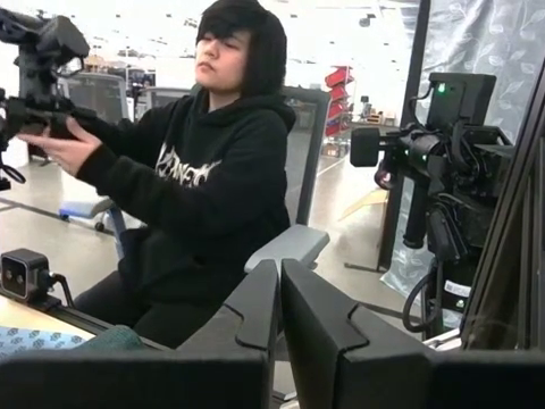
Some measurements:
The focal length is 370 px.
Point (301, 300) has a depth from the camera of 8 centimetres.
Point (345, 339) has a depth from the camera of 6 centimetres.
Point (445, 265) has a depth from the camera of 47 centimetres.
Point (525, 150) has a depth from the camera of 21 centimetres.
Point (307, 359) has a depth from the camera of 8 centimetres.
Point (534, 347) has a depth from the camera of 15 centimetres.
